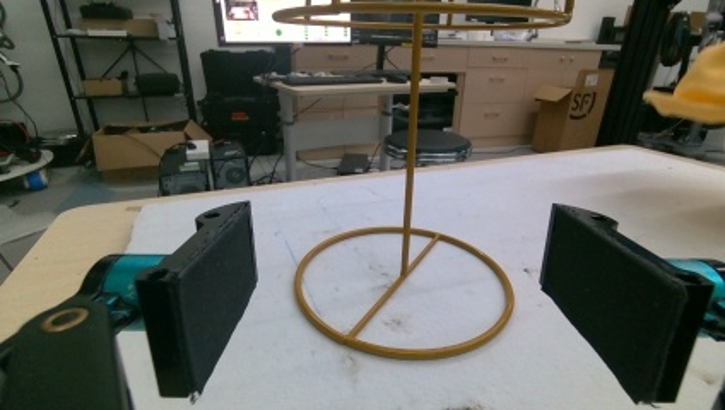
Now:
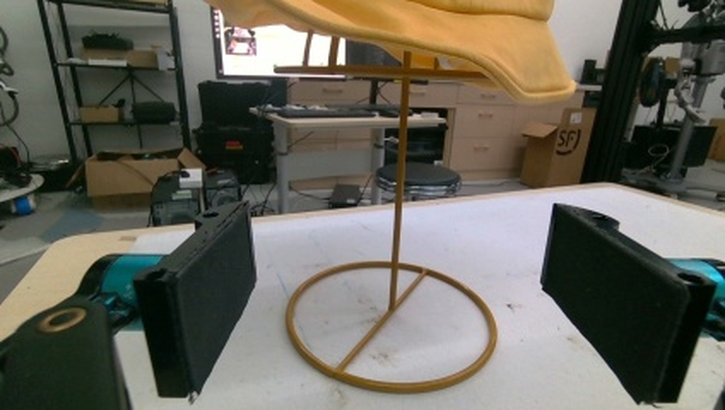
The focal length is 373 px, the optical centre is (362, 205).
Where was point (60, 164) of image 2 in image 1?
[68, 139]
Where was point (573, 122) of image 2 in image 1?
[588, 84]
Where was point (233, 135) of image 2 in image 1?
[238, 106]
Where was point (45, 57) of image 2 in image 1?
[44, 28]
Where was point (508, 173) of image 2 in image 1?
[520, 139]
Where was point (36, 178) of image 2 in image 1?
[46, 154]
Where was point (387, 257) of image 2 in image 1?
[398, 222]
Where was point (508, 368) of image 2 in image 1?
[526, 333]
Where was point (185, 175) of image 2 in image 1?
[192, 146]
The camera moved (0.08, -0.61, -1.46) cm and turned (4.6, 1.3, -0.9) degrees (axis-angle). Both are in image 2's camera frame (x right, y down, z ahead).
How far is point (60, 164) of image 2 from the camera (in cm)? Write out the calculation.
Match in image 1: (68, 139)
Lens distortion: small
Without the rotation = (68, 139) rotated by (-4.6, -1.3, 0.9) degrees = (58, 164)
Shift in x = 58 - 60 = -2 px, too small to triangulate
Estimated depth ~ 252.2 cm
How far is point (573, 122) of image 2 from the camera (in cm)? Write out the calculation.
Match in image 1: (588, 84)
Lens distortion: small
Without the rotation = (588, 84) rotated by (-4.6, -1.3, 0.9) degrees = (573, 121)
Shift in y = 121 - 122 = -1 px, too small to triangulate
Estimated depth ~ 291.3 cm
